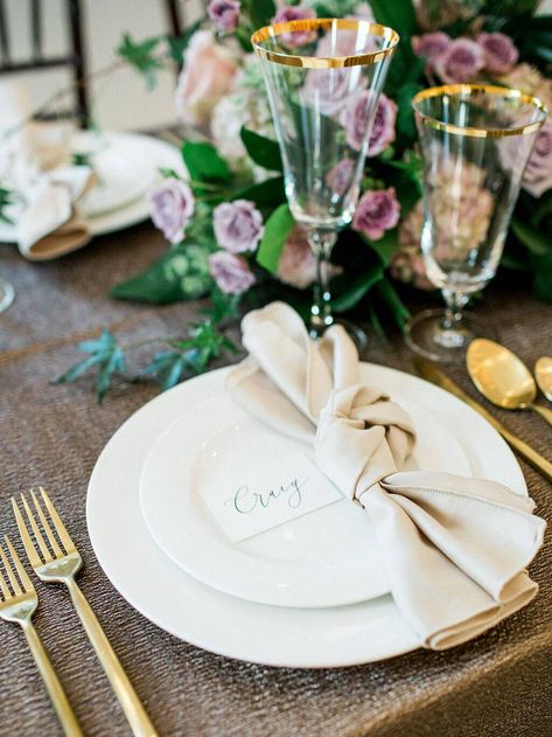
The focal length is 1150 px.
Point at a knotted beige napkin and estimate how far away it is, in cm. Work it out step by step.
Position in the image: (405, 510)
Edge pixels: (246, 317), (510, 613)
Apparent size = sqrt((510 - 246)^2 + (613 - 317)^2) = 397 px
Real size: about 23.8 cm
Depth = focal length * real size / apparent size = 1150 * 23.8 / 397 = 68.9 cm
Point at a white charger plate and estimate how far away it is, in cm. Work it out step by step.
Position in the image: (237, 613)
Edge pixels: (100, 564), (524, 494)
Apparent size = sqrt((524 - 100)^2 + (564 - 494)^2) = 430 px
Real size: about 25.0 cm
Depth = focal length * real size / apparent size = 1150 * 25.0 / 430 = 66.9 cm
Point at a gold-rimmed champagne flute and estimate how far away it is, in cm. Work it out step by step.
Position in the image: (325, 124)
Edge pixels: (320, 334), (325, 19)
Apparent size = sqrt((325 - 320)^2 + (334 - 19)^2) = 315 px
Real size: about 23.4 cm
Depth = focal length * real size / apparent size = 1150 * 23.4 / 315 = 85.4 cm
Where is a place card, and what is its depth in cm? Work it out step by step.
Position in the image: (267, 495)
Edge pixels: (209, 510), (330, 481)
Apparent size = sqrt((330 - 209)^2 + (510 - 481)^2) = 124 px
Real size: about 8.0 cm
Depth = focal length * real size / apparent size = 1150 * 8.0 / 124 = 74.2 cm
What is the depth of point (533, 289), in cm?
101.4
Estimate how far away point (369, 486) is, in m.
0.70
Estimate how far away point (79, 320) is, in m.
1.00
